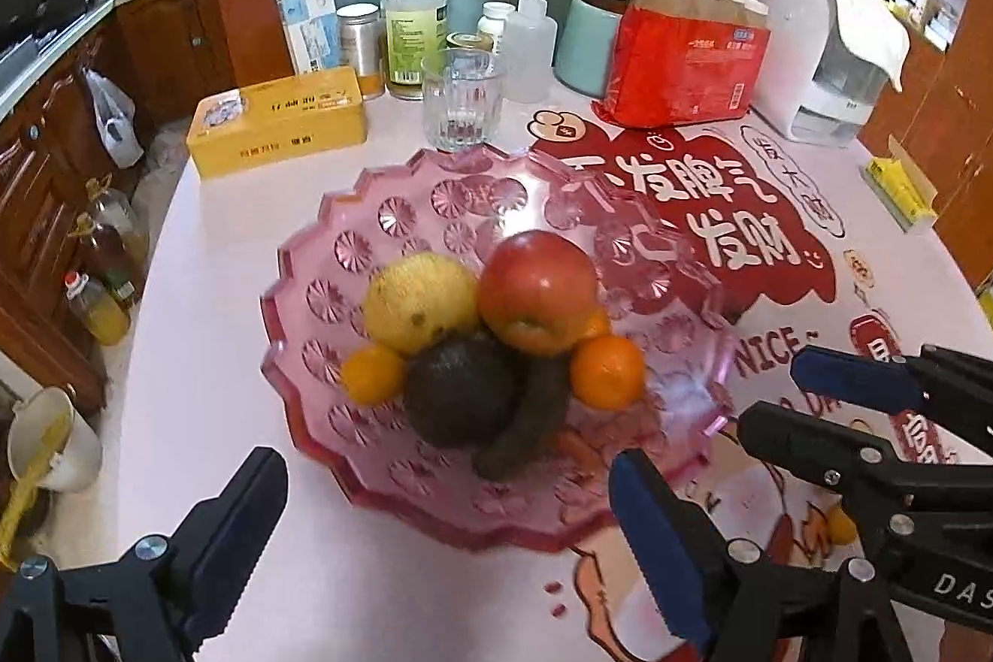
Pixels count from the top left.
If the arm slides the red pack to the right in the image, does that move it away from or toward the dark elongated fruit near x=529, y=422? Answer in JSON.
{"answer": "away from"}
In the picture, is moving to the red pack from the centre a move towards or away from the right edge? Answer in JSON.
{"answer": "towards"}
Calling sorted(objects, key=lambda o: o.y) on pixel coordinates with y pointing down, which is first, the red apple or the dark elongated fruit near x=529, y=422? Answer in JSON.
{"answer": "the red apple"}
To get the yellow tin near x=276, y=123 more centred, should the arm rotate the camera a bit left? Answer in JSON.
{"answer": "yes"}
